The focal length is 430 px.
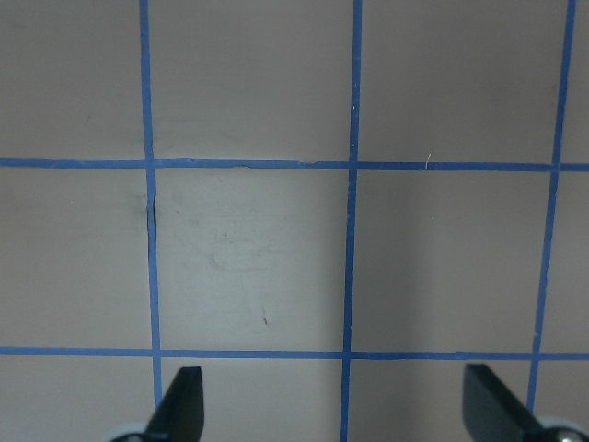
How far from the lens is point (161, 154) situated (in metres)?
0.50

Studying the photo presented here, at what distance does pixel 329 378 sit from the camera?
21.35 inches

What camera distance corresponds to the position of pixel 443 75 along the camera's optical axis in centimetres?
48.8

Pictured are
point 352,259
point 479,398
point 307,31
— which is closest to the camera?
point 479,398

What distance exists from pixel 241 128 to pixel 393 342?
1.056ft

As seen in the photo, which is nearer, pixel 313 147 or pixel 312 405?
pixel 313 147

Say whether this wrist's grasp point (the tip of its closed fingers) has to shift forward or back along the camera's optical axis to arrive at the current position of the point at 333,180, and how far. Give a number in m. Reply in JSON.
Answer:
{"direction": "forward", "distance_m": 0.345}

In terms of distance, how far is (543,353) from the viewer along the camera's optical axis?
537 millimetres

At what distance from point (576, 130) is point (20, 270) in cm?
68.8

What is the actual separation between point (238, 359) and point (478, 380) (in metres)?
0.44

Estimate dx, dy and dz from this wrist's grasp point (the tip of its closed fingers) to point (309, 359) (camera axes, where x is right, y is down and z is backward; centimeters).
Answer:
(0.2, 11.8, -37.8)

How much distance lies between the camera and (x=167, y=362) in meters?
0.54

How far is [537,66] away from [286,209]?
332 mm

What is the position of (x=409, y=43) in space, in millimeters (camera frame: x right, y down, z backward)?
(126, -200, -483)

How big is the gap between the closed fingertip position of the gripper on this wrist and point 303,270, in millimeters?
361

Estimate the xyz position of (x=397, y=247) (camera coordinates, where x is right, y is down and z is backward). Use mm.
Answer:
(120, 33, -517)

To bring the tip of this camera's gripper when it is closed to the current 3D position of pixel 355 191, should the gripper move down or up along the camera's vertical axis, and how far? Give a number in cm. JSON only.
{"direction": "up", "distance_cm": 9.2}

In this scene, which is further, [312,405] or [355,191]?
[312,405]

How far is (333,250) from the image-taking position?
1.699 feet

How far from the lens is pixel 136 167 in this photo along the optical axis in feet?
1.65

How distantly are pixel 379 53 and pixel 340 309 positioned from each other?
0.31 m

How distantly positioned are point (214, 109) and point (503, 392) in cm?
43.9

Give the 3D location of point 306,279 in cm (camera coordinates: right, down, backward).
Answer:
(0.9, 7.3, -52.3)

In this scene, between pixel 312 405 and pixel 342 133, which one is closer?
pixel 342 133

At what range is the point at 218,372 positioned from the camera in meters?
0.54

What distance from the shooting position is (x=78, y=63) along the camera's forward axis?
1.593 ft

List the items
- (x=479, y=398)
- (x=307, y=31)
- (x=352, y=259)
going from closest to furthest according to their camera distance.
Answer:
1. (x=479, y=398)
2. (x=307, y=31)
3. (x=352, y=259)
